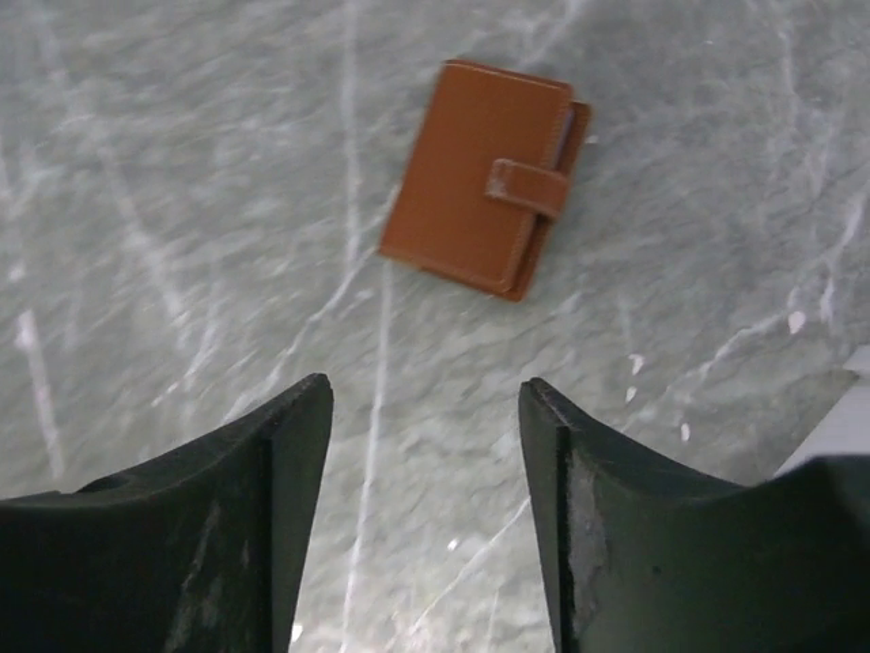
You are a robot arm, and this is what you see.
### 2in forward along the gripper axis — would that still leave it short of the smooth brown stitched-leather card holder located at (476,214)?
yes

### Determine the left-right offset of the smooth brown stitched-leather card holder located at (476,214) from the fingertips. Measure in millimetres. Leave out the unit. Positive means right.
18

